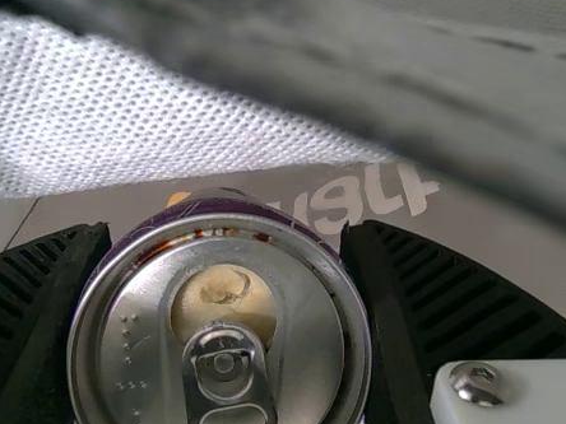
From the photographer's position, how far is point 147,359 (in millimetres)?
89

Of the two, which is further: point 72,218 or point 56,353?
point 72,218

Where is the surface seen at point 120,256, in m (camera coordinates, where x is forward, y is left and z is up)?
(0.087, 0.029, -0.008)

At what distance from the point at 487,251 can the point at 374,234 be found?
172 mm

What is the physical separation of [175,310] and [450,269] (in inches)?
2.04

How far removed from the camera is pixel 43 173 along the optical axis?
0.08 m

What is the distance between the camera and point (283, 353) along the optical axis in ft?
0.30

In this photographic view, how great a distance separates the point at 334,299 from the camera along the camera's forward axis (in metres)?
0.09

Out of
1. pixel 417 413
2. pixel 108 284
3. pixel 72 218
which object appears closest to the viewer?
pixel 417 413

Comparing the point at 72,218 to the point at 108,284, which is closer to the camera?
the point at 108,284

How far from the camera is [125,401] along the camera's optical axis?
8.9 cm

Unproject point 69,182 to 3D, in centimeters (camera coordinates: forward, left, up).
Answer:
(8.0, 3.5, 0.5)

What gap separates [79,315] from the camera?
85 millimetres

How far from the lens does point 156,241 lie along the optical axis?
0.09 meters

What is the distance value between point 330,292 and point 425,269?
0.064 ft

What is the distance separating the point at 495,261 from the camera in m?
0.26

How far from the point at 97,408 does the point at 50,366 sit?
0.047ft

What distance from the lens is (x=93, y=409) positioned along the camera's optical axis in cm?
8.8

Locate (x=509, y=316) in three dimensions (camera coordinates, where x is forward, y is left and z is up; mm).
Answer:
(82, -36, -17)

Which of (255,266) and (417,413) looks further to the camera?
(255,266)

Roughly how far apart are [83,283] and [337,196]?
0.17 m

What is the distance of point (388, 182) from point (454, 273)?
6.45 inches

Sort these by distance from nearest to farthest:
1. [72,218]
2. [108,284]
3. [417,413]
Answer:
[417,413], [108,284], [72,218]
